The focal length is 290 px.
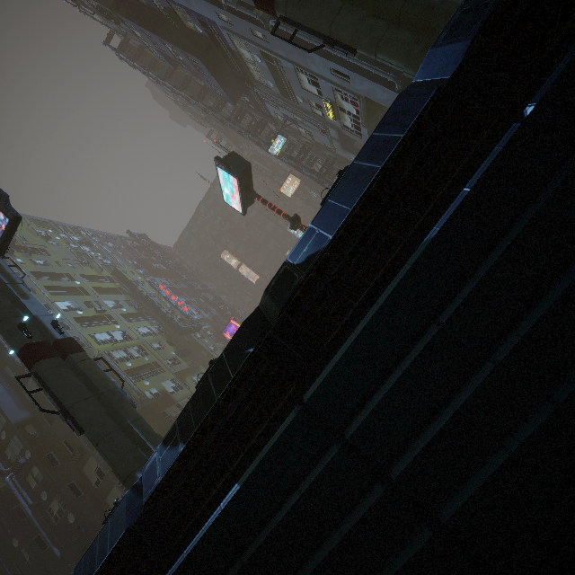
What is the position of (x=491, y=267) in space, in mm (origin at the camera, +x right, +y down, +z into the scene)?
(3177, -314, 4469)

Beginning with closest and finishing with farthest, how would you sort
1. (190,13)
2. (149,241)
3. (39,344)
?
(39,344), (190,13), (149,241)

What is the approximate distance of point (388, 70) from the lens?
14.4m

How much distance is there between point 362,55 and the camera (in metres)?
14.8

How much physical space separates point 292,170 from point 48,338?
4327cm

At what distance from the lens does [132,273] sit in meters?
46.8

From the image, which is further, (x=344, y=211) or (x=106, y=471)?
(x=106, y=471)

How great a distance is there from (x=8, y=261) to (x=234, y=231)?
42976 millimetres

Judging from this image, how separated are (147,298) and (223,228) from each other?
33874mm

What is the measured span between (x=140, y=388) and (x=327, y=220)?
99.3ft

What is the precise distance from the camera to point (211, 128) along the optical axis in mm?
53062

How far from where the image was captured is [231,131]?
168ft

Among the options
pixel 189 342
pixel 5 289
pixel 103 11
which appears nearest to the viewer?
pixel 5 289

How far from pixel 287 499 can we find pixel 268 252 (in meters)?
63.8

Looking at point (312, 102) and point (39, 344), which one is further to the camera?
point (312, 102)

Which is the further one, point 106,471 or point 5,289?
point 106,471

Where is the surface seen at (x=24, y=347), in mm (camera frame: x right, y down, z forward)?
(-11083, 2520, 12125)

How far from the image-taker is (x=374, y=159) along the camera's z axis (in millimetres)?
5730

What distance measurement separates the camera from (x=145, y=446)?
458 inches

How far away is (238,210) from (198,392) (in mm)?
14703

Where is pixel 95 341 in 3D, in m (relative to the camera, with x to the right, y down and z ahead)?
(-20.80, 5.89, 31.17)

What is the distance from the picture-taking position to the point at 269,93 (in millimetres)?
24719

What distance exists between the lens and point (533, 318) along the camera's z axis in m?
4.32
